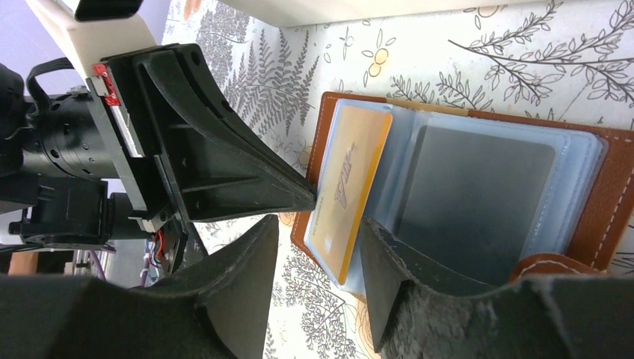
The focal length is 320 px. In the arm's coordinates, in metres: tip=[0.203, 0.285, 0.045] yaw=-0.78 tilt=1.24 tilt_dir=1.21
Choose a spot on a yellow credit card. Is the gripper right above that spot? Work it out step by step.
Yellow credit card: pixel (348, 172)
Spot straight below the gripper: (349, 224)
Error right in the image: about -0.001 m
Error up in the image: about 0.027 m
Image right, in the arm's axes = (cos(yaw), sin(yaw)) = (cos(-0.78), sin(-0.78)) = (0.711, -0.703)
Image up, in the arm's axes = (-sin(yaw), cos(yaw)) = (0.703, 0.711)
Move = error right * image right + error up * image up = -0.001 * (0.711, -0.703) + 0.027 * (0.703, 0.711) = (0.018, 0.020) m
New position = tip + move = (0.203, 0.285) + (0.018, 0.020) = (0.221, 0.305) m
Distance to move = sqrt(0.018^2 + 0.020^2) = 0.027 m
Lined up (within 0.02 m)? 0.027 >= 0.02, so no
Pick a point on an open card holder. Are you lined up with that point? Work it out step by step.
Open card holder: pixel (598, 218)
Spot straight below the gripper: (349, 224)
Error right in the image: about 0.095 m
Error up in the image: about -0.001 m
Image right, in the arm's axes = (cos(yaw), sin(yaw)) = (cos(-0.78), sin(-0.78)) = (0.711, -0.703)
Image up, in the arm's axes = (-sin(yaw), cos(yaw)) = (0.703, 0.711)
Move = error right * image right + error up * image up = 0.095 * (0.711, -0.703) + (-0.001) * (0.703, 0.711) = (0.067, -0.067) m
New position = tip + move = (0.203, 0.285) + (0.067, -0.067) = (0.270, 0.218) m
Distance to move = sqrt(0.067^2 + (-0.067)^2) = 0.095 m
Lined up (within 0.02 m)? 0.095 >= 0.02, so no
